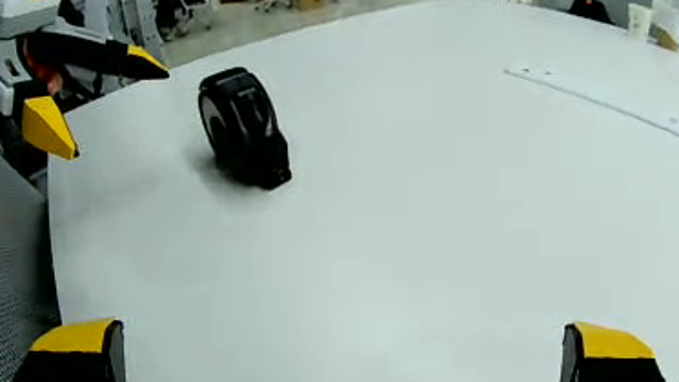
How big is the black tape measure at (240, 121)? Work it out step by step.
Actual span ≈ 10.4 cm
Edges: (220, 72), (267, 188)
Apparent span = sqrt((267 - 220)^2 + (188 - 72)^2) = 125 px
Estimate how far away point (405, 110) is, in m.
0.414
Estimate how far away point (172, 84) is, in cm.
56.4
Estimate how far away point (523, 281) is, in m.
0.205
